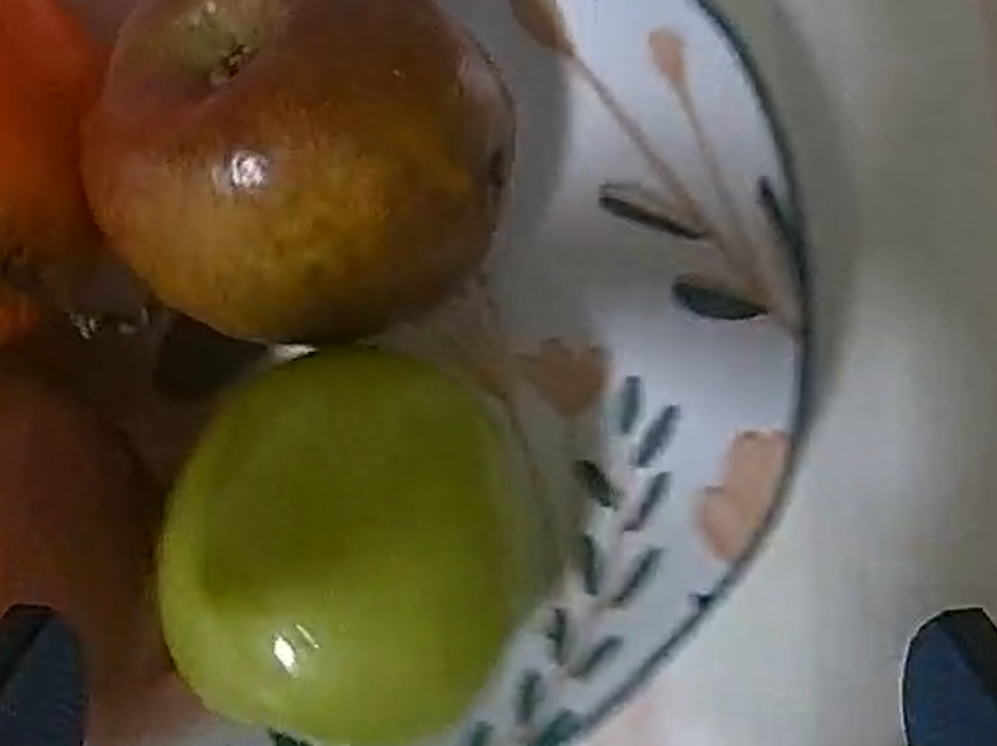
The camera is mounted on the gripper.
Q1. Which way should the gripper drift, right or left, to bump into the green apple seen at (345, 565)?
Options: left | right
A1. left

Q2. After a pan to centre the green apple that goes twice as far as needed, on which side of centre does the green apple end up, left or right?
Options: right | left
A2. right

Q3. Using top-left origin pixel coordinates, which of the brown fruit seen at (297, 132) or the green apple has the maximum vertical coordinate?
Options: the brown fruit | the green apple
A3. the green apple

